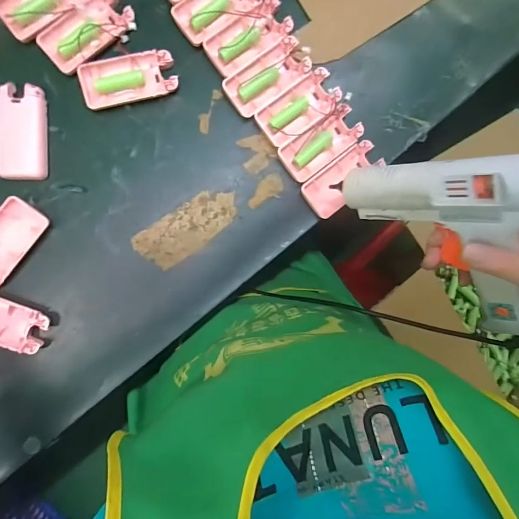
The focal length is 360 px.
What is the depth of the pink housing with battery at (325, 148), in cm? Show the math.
Edges: (289, 172), (359, 122)
Real span ≈ 9.6 cm
Apparent span = √((359 - 289)² + (172 - 122)²) = 86 px
Distance from the camera = focal length · real span / apparent span = 360 · 9.6 / 86 = 40.2 cm
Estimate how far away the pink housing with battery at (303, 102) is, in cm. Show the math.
Edges: (269, 140), (339, 88)
Real span ≈ 9.6 cm
Apparent span = √((339 - 269)² + (140 - 88)²) = 87 px
Distance from the camera = focal length · real span / apparent span = 360 · 9.6 / 87 = 39.7 cm
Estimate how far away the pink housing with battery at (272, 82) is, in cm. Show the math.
Edges: (230, 102), (308, 49)
Real span ≈ 10.2 cm
Apparent span = √((308 - 230)² + (102 - 49)²) = 94 px
Distance from the camera = focal length · real span / apparent span = 360 · 10.2 / 94 = 39.1 cm
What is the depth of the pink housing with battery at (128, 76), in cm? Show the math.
Edges: (79, 84), (173, 64)
Real span ≈ 10.1 cm
Apparent span = √((173 - 79)² + (84 - 64)²) = 96 px
Distance from the camera = focal length · real span / apparent span = 360 · 10.1 / 96 = 37.9 cm
